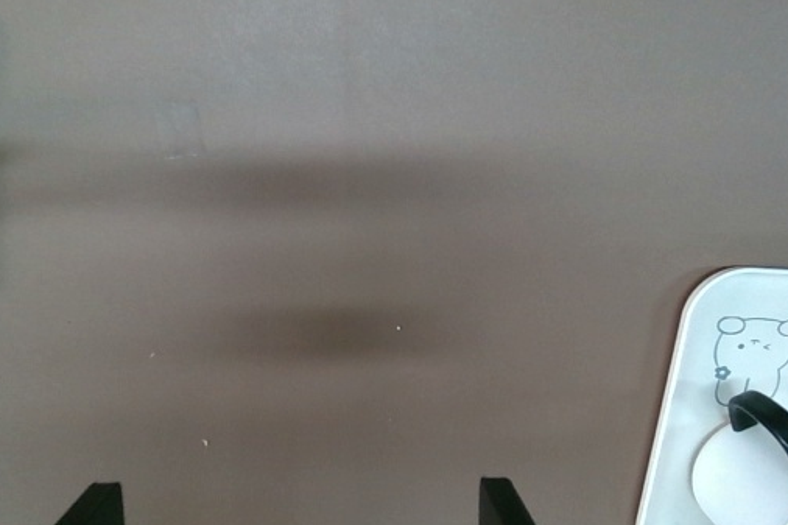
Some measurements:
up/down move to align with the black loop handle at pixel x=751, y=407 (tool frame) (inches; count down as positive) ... 1.5
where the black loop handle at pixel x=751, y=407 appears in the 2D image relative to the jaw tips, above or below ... above
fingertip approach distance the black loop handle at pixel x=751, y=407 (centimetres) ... 18.7
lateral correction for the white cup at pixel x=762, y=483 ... right
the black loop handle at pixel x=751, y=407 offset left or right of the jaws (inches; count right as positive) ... 9.9
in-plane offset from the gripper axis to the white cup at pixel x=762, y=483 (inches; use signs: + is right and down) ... [10.1, 3.3]
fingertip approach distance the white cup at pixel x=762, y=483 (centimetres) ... 18.1
